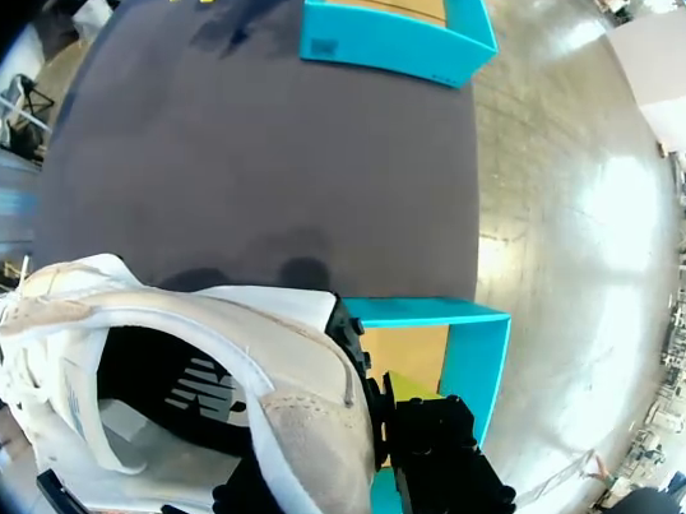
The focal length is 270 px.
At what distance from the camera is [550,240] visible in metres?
1.399

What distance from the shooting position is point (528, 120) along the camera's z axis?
1.343 meters

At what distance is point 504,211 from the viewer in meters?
1.322

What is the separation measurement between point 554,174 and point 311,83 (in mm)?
1849

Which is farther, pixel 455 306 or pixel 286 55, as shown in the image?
pixel 286 55

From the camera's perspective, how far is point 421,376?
0.420 m

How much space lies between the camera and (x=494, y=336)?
31.4cm

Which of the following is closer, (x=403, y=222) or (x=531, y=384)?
(x=403, y=222)

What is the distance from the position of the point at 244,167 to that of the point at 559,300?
6.703ft

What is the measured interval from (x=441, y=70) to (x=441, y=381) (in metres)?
0.560

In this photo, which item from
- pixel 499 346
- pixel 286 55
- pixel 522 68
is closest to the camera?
pixel 499 346

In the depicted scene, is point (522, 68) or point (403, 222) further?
point (522, 68)

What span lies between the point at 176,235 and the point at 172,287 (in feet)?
0.267

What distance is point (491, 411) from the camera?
294 millimetres

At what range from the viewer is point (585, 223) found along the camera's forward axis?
1.471 m

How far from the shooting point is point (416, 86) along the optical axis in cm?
40.7

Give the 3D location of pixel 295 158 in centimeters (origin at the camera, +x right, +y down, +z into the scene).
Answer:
(-7.4, -14.8, 38.4)

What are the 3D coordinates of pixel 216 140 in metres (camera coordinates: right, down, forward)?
(-0.203, -0.185, 0.364)

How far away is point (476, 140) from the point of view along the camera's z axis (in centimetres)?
42.9

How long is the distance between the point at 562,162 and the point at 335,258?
6.708ft

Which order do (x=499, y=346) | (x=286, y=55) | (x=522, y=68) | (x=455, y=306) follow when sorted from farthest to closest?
(x=522, y=68) → (x=286, y=55) → (x=455, y=306) → (x=499, y=346)

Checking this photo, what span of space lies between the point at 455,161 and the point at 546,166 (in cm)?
158.5

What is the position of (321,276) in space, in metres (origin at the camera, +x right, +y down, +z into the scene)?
(-0.031, 0.028, 0.397)
